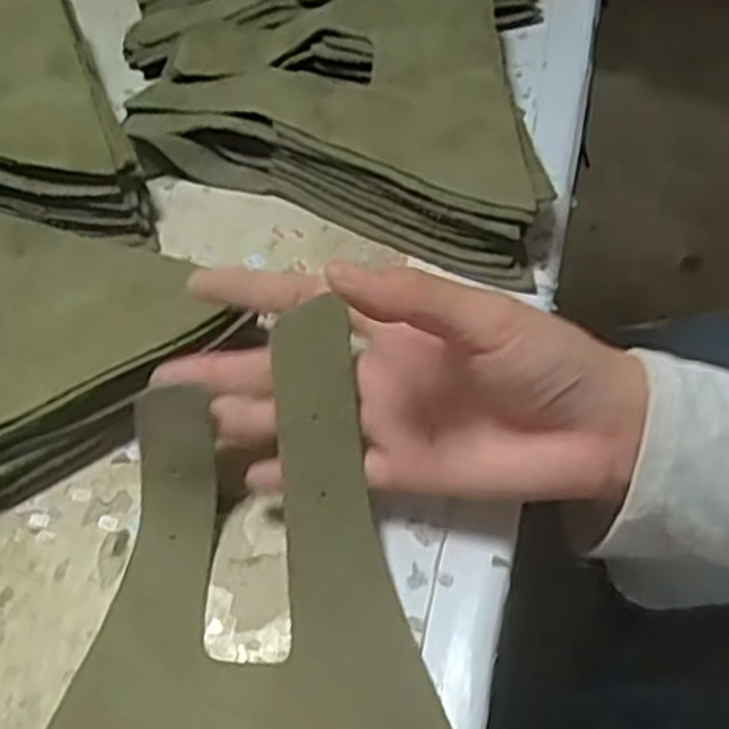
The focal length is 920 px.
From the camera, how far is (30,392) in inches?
13.53

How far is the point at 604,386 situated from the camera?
29.7cm

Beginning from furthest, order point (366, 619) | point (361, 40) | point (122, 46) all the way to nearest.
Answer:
point (122, 46) > point (361, 40) > point (366, 619)

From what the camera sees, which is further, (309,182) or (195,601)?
(309,182)

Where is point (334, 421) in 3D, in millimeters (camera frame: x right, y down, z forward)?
(-11, 20, 326)

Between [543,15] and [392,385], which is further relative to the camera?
[543,15]

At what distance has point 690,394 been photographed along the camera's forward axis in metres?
0.308

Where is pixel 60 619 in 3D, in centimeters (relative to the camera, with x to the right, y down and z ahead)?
(-11.1, 9.3, 32.9)

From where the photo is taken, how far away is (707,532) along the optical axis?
1.047 ft

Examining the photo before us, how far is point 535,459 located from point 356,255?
0.157 metres

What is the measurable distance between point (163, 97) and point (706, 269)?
3.907 ft

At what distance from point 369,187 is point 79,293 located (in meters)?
0.137

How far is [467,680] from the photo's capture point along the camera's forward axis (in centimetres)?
31.5

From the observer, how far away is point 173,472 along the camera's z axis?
339mm

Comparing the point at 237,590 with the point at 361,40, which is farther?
the point at 361,40

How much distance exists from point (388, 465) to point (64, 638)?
0.434 ft

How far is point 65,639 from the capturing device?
0.325 metres

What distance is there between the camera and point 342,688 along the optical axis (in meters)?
0.311

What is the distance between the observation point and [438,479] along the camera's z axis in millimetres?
322

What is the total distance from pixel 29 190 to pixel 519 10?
0.903ft

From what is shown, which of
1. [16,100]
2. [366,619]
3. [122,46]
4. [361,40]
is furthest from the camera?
[122,46]

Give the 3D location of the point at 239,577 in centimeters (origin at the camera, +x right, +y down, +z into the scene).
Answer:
(-4.6, 7.9, 33.6)

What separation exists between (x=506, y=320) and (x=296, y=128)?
185 millimetres
